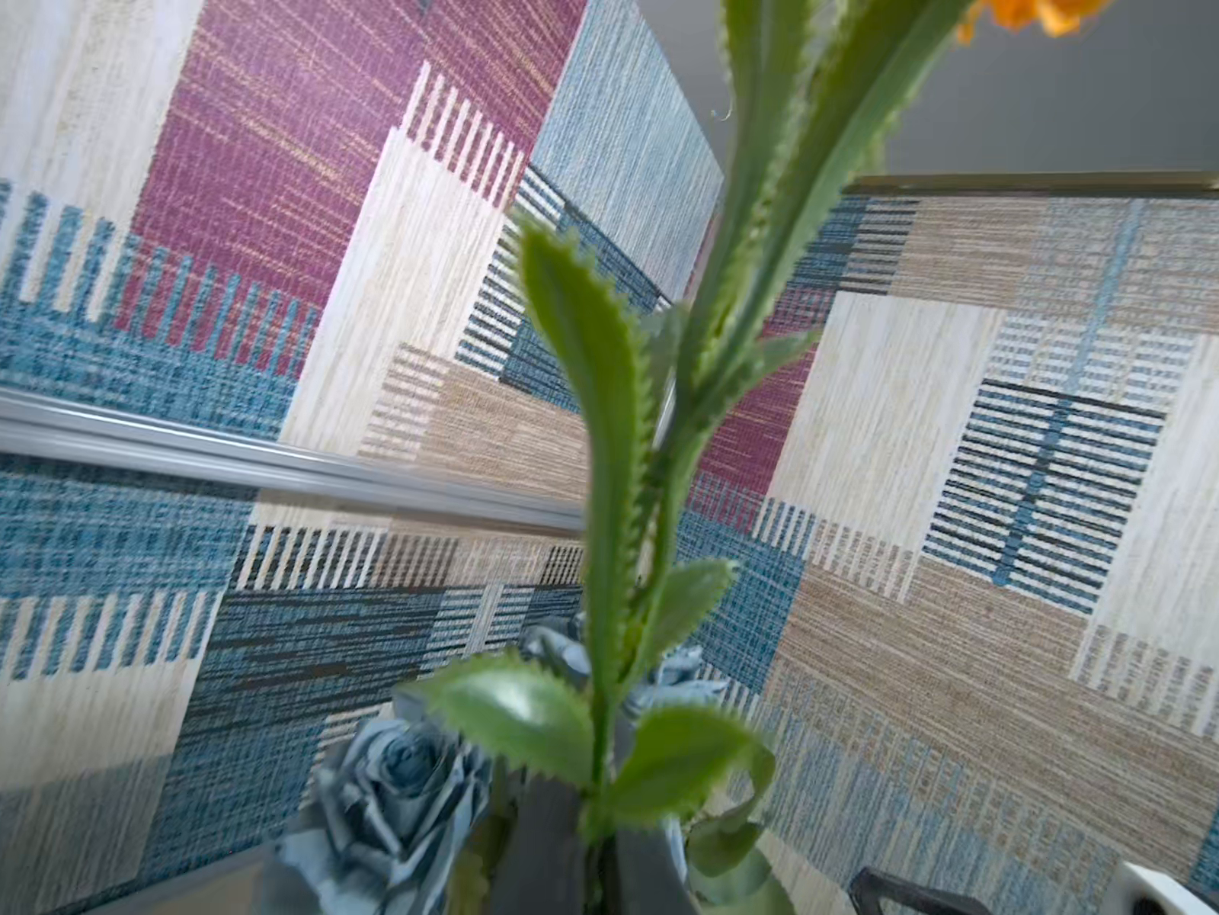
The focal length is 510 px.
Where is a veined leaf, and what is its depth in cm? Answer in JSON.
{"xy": [695, 732], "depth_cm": 6.7}
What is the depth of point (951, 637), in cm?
60.8
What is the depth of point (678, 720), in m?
0.069
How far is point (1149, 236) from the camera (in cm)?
56.2
